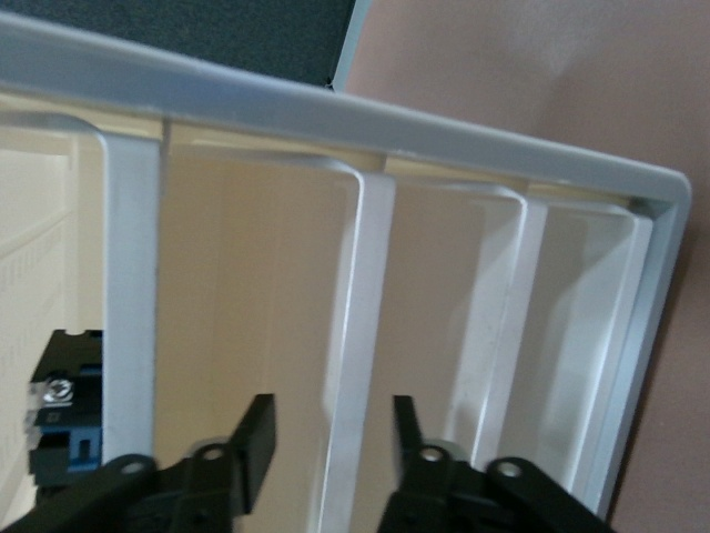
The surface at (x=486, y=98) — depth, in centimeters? 32.2
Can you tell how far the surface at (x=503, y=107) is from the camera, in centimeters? 30.6
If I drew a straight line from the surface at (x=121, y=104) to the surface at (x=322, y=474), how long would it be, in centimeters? 12.6
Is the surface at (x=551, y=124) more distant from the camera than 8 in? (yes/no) yes
